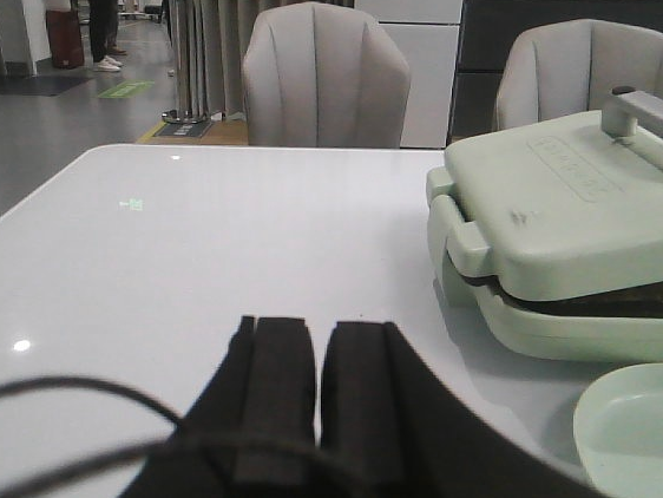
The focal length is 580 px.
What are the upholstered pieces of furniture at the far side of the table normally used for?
Sitting on
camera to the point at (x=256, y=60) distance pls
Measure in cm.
156.9 cm.
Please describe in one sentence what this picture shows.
The picture shows a white table with a pale green case-like object and part of a light-coloured dish at the right, a dark gripper in the foreground, and padded chairs behind the table.
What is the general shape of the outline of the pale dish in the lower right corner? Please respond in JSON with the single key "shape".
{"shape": "round"}
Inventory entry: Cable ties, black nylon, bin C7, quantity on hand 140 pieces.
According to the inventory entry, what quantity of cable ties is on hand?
The quantity on hand is 140 pieces.
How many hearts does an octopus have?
An octopus has three hearts.
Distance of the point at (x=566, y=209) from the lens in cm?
39.7 cm.
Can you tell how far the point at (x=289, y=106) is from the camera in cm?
169.2 cm.
